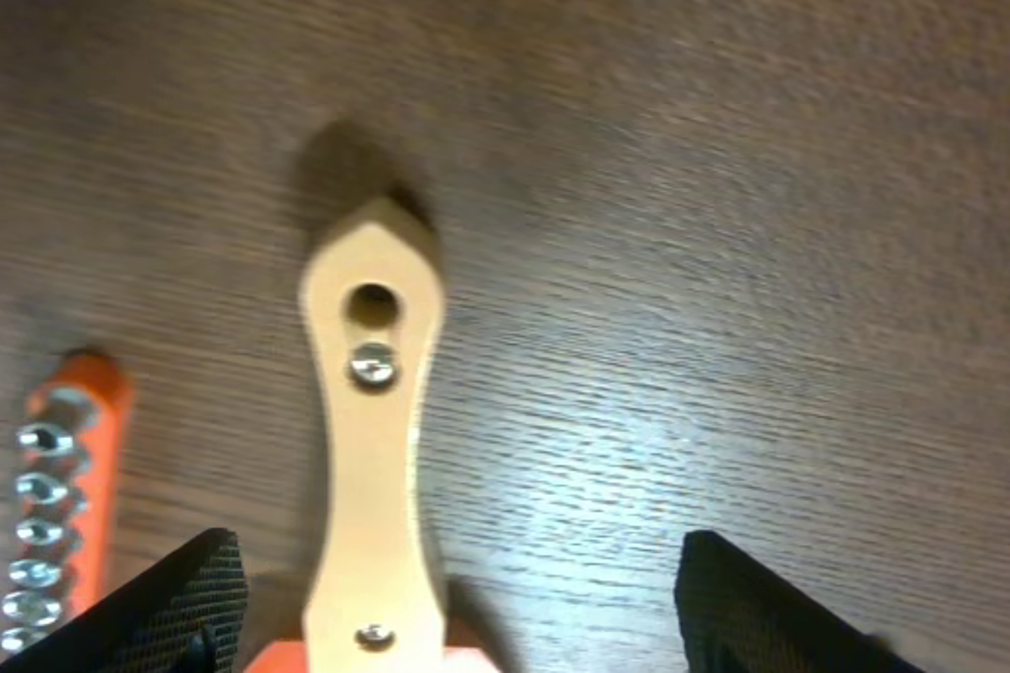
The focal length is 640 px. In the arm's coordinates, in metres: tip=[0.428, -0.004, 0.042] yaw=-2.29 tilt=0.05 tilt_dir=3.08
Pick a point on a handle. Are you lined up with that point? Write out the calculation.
Handle: pixel (369, 430)
Spot straight below the gripper: (451, 384)
Offset right in the image ≈ -0.016 m
Offset up in the image ≈ -0.002 m
Image right, in the arm's axes = (cos(yaw), sin(yaw)) = (cos(-2.29), sin(-2.29)) = (-0.659, -0.752)
Image up, in the arm's axes = (-sin(yaw), cos(yaw)) = (0.752, -0.659)
Move = offset right × image right + offset up × image up = -0.016 × (-0.659, -0.752) + (-0.002) × (0.752, -0.659) = (0.009, 0.013) m
Goal = tip + move = (0.428, -0.004) + (0.009, 0.013) = (0.437, 0.009) m
Distance to move = √(0.009² + 0.013²) = 0.016 m
Lined up (within 0.02 m)? 0.016 < 0.02, so yes
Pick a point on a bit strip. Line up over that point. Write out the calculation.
Bit strip: pixel (59, 509)
Spot straight below the gripper: (451, 384)
Offset right in the image ≈ -0.084 m
Offset up in the image ≈ -0.021 m
Image right, in the arm's axes = (cos(yaw), sin(yaw)) = (cos(-2.29), sin(-2.29)) = (-0.659, -0.752)
Image up, in the arm's axes = (-sin(yaw), cos(yaw)) = (0.752, -0.659)
Move = offset right × image right + offset up × image up = -0.084 × (-0.659, -0.752) + (-0.021) × (0.752, -0.659) = (0.040, 0.077) m
Goal = tip + move = (0.428, -0.004) + (0.040, 0.077) = (0.468, 0.073) m
Distance to move = √(0.040² + 0.077²) = 0.087 m
Lined up before moving (within 0.02 m)? 0.087 ≥ 0.02, so no
